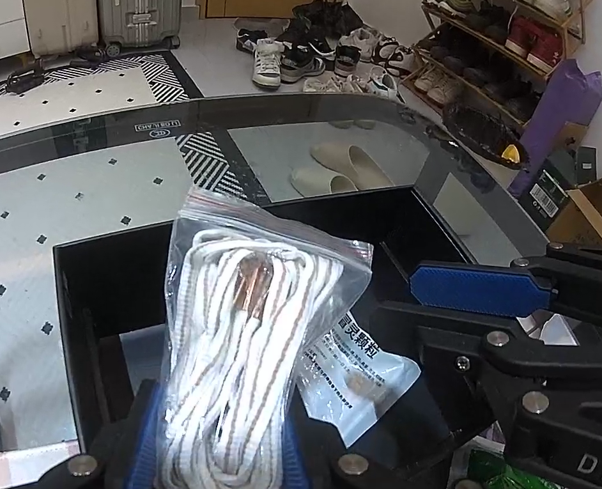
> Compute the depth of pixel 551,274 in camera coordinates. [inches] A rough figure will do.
5 inches
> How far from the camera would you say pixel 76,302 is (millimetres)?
133 millimetres
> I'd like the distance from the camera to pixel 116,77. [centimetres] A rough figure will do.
125 centimetres
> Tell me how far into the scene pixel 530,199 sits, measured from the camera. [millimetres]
1235 millimetres
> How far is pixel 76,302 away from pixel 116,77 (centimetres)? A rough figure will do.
142 centimetres
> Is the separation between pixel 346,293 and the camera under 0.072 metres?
No
